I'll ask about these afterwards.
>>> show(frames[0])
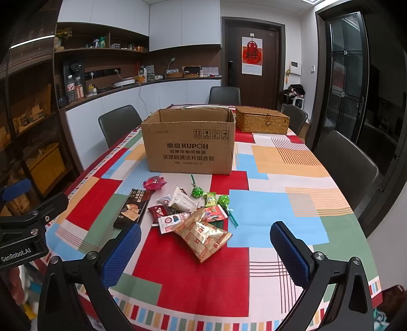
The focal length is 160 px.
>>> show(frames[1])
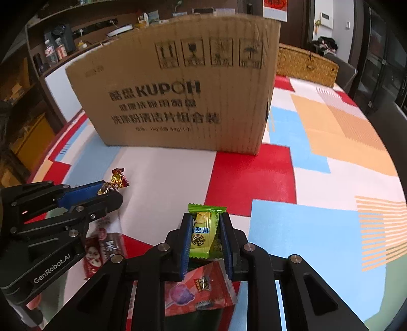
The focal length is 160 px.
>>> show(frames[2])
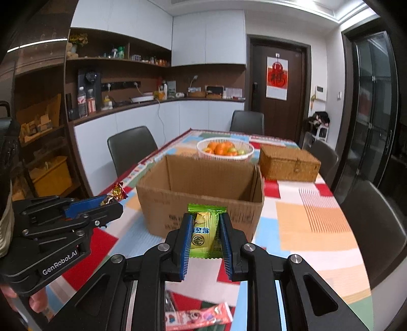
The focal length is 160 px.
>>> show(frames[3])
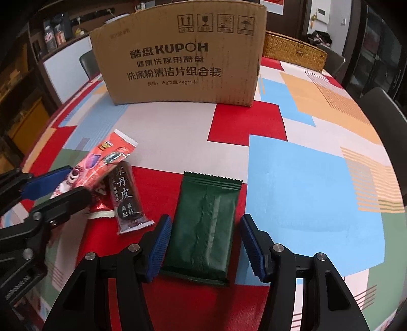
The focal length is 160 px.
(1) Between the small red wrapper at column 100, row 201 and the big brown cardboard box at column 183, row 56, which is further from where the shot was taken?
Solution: big brown cardboard box
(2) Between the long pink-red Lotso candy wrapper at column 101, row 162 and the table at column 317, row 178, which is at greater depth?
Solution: table
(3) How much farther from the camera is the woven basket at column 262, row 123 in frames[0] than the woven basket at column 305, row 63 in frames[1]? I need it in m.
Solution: 0.366
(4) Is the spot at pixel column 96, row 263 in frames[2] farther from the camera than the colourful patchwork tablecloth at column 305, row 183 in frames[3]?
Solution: yes
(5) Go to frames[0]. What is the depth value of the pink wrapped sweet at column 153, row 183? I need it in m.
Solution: 0.348
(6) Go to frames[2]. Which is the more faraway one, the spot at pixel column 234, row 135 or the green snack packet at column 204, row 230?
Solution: spot at pixel column 234, row 135
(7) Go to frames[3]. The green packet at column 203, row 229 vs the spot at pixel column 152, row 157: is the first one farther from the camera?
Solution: no
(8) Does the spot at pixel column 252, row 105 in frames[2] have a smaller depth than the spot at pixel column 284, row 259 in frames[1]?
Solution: no
